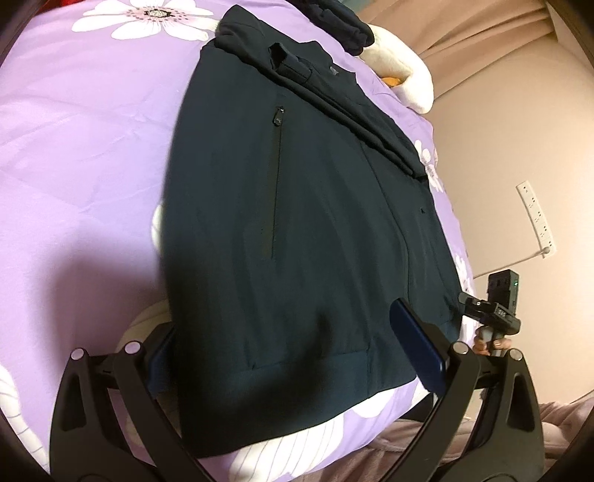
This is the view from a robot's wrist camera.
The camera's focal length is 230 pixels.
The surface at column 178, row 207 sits 117 millimeters from the camera.
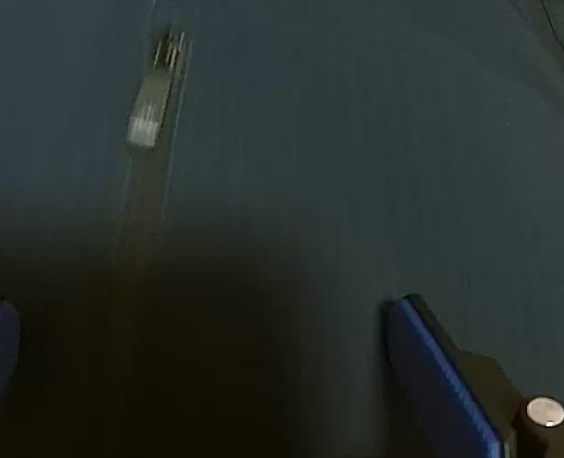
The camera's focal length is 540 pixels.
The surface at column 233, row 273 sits 131 millimeters from the camera.
